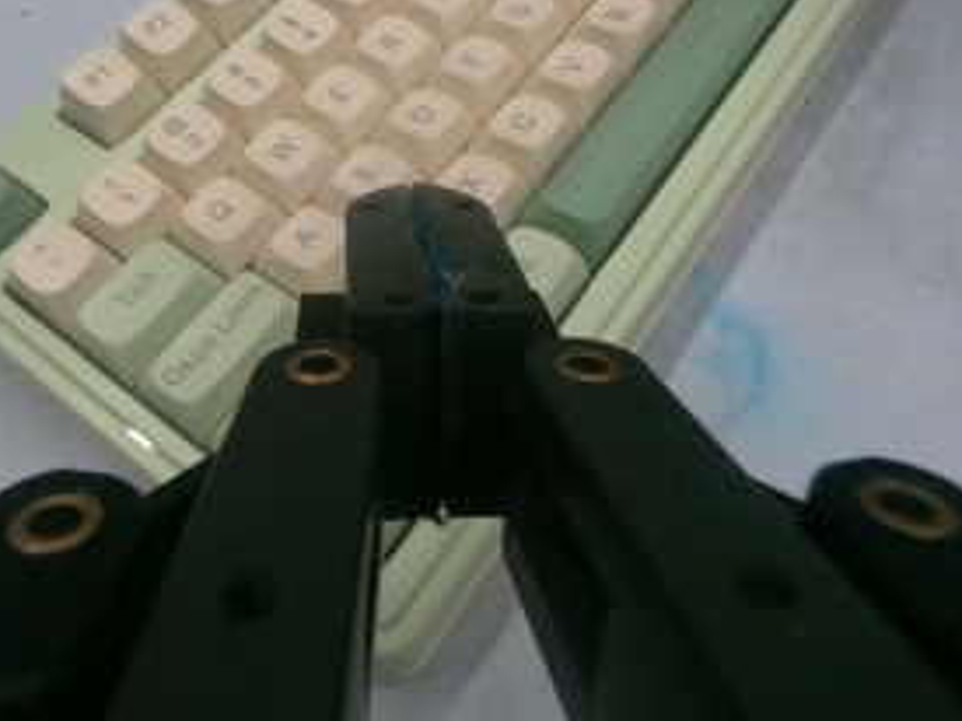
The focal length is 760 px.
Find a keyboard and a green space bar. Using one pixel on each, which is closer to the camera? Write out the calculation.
Keyboard: pixel (547, 47), depth ≈ 17.2 cm
Green space bar: pixel (589, 201), depth ≈ 14.5 cm
Comparison: 14.5 < 17.2
Answer: green space bar
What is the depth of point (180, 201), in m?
0.158
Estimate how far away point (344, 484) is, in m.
0.061
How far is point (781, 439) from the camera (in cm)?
14.5
